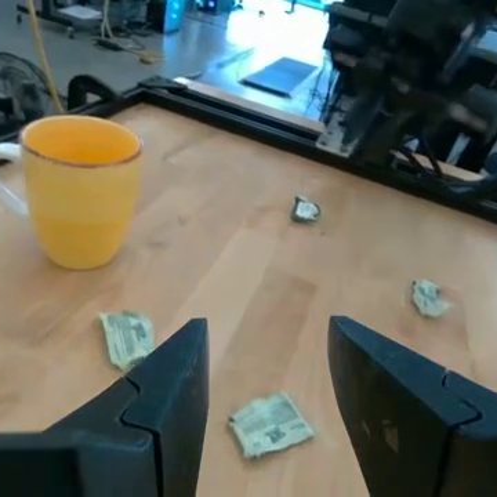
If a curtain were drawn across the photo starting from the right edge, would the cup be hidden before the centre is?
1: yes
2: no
2: no
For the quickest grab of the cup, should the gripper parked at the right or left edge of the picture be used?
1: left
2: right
1: left
